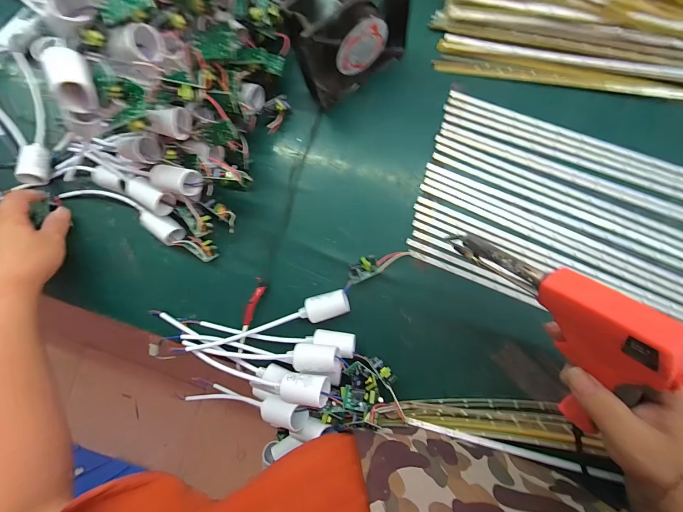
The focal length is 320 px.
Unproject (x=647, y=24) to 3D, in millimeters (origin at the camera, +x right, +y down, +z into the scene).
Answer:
(316, -239, 333)

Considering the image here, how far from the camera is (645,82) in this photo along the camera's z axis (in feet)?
1.125

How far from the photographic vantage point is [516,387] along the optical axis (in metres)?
0.338

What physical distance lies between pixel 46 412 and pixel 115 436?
1177 mm

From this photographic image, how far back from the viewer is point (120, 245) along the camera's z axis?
407 mm

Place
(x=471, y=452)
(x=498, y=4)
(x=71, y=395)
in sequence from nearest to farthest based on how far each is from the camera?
(x=471, y=452), (x=498, y=4), (x=71, y=395)

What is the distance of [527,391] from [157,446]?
1373mm

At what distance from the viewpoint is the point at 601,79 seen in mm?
355

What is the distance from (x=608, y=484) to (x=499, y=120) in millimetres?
386

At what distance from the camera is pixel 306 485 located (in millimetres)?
257

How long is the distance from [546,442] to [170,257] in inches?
18.20

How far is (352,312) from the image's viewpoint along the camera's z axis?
1.209ft

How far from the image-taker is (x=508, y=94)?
372mm

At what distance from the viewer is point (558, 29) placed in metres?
0.356

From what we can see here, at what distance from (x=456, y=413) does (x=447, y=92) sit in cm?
35.9

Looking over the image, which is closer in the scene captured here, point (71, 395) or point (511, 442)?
point (511, 442)

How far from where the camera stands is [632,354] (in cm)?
20.4

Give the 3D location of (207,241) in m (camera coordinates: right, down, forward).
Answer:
(-0.160, -0.018, 0.383)

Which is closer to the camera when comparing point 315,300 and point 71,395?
point 315,300

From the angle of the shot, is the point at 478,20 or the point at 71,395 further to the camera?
the point at 71,395

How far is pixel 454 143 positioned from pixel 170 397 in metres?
1.370

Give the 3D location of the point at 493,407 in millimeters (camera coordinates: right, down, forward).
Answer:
(158, 157, 335)

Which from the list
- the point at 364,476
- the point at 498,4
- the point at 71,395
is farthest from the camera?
the point at 71,395
